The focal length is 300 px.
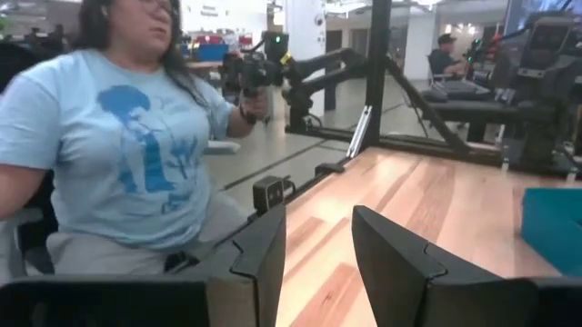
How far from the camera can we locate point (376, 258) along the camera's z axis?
83 millimetres

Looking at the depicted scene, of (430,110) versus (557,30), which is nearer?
(557,30)

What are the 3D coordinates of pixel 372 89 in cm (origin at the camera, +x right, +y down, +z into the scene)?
(20.4, -19.5, 74.7)

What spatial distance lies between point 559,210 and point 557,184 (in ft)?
0.722

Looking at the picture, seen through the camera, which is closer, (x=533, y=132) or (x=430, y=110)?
(x=533, y=132)

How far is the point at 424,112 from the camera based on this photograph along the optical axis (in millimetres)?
708

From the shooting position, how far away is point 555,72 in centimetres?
44.0

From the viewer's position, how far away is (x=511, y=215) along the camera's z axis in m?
0.460

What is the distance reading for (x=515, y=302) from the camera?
39 millimetres

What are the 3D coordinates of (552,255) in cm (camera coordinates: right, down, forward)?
(30.8, 10.6, 34.6)

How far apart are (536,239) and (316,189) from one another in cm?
32.7

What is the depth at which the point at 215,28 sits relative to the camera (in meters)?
3.774

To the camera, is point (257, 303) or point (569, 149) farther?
point (569, 149)

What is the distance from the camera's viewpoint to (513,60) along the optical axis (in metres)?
0.461

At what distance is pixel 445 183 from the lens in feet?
1.885

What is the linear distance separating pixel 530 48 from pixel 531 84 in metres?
0.057

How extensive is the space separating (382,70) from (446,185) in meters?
0.324
